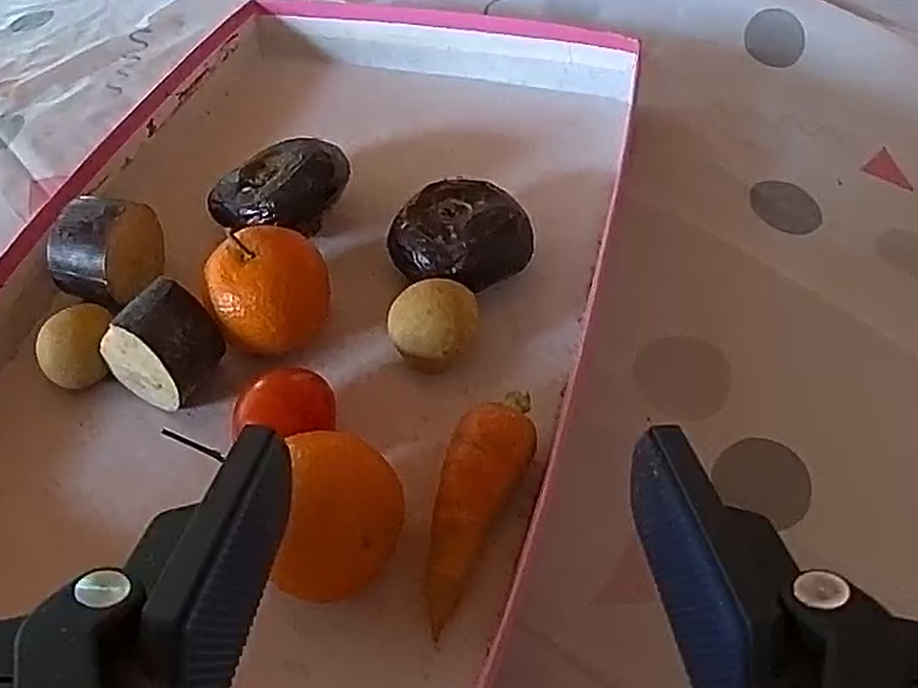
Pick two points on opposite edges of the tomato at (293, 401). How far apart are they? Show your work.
Real size ≈ 2.6 cm
Endpoints: (236, 401), (336, 401)
Size in the image = 336 - 236 = 100 px
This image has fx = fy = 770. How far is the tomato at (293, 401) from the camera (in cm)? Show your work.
Depth = focal length * real size / size in the image = 770 * 2.6 / 100 = 20.0 cm
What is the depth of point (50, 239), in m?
0.225
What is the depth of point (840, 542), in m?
0.179
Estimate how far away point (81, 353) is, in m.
0.207
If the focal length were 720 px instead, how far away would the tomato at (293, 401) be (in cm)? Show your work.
Depth = focal length * real size / size in the image = 720 * 2.6 / 100 = 18.7 cm
